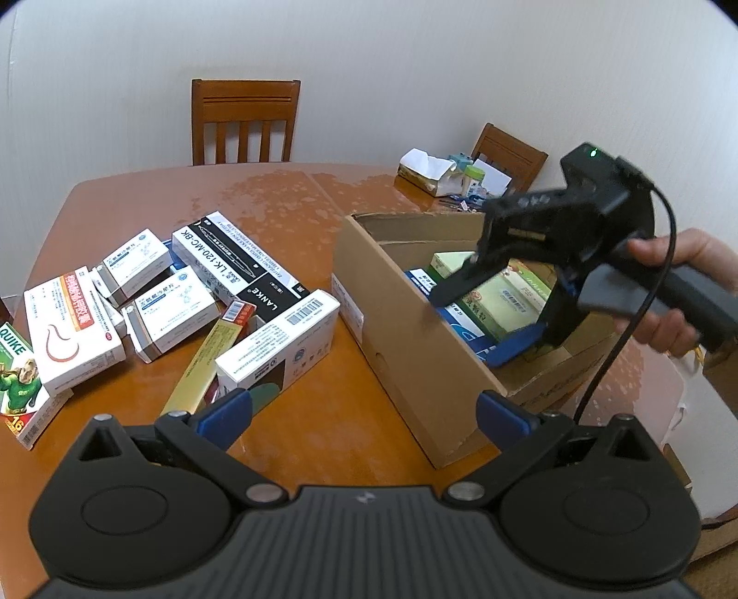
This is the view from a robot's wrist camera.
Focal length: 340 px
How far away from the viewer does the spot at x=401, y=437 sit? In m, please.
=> Approximately 0.273 meters.
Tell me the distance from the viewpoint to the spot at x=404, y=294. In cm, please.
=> Approximately 25.0 centimeters.
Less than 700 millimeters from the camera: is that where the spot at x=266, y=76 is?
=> No.
